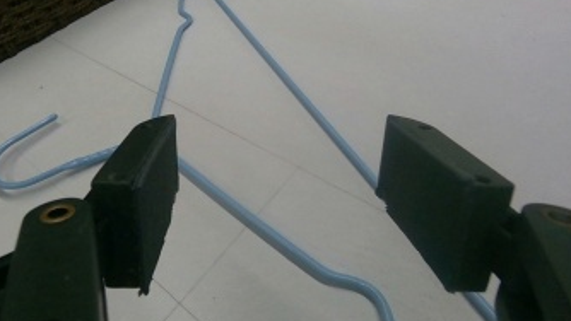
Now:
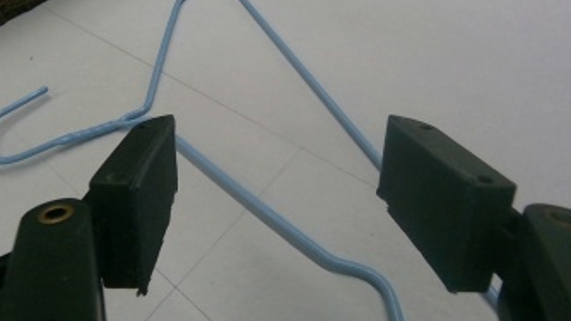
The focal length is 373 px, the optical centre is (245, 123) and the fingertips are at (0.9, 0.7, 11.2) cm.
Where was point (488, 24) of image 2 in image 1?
[476, 45]
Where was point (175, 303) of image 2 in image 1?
[179, 318]
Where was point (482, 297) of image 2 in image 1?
[473, 308]
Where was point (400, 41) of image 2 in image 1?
[393, 63]
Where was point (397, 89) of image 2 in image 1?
[391, 109]
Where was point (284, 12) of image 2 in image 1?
[281, 38]
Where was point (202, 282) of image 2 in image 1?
[204, 297]
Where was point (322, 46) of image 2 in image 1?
[317, 70]
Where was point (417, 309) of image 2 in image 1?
[410, 320]
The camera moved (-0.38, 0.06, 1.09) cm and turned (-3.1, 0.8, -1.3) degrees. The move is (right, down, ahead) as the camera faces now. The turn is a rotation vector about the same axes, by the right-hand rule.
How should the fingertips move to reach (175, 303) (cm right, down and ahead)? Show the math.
Match in image 1: (179, 318)
Lens distortion: small
With the camera's turn undone = (179, 318) rotated by (3.1, -0.8, 1.3) degrees = (171, 292)
Disparity in y = 292 − 303 = -11 px
Pixels from centre = 292 − 123 = 169 px
Depth = (focal length × move down − pixels from centre × move ahead) ÷ disparity = (373 × 0.06 − 169 × 1.09) ÷ (-11) = (22.38 − 184.21) ÷ (-11) = -161.83 ÷ (-11) = 14.7 cm
Right of the camera = (x − centre x) × depth ÷ focal length = (175 − 245) × 14.7 ÷ 373 = -2.8 cm
Down from the camera = (y − centre y) × depth ÷ focal length = (303 − 123) × 14.7 ÷ 373 = 7.1 cm
Offset = (right, down, depth) − fingertips = (-2.8, 7.1, 14.7) − (0.9, 0.7, 11.2) = (-3.7, 6.4, 3.5) cm
Between the fingers? no
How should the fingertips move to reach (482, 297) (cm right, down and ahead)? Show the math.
Match in image 1: (473, 308)
Lens distortion: small
With the camera's turn undone = (473, 308) rotated by (3.1, -0.8, 1.3) degrees = (456, 287)
Disparity in x = 456 − 482 = -26 px
Pixels from centre = 456 − 245 = 211 px
Depth = (focal length × move right − pixels from centre × move ahead) ÷ disparity = (373 × (-0.38) − 211 × 1.09) ÷ (-26) = (-141.74 − 229.99) ÷ (-26) = -371.73 ÷ (-26) = 14.3 cm
Right of the camera ≈ 9.2 cm
Down from the camera ≈ 6.8 cm
Offset = (right, down, depth) − fingertips = (9.2, 6.8, 14.3) − (0.9, 0.7, 11.2) = (8.3, 6.1, 3.1) cm
Between the fingers? no
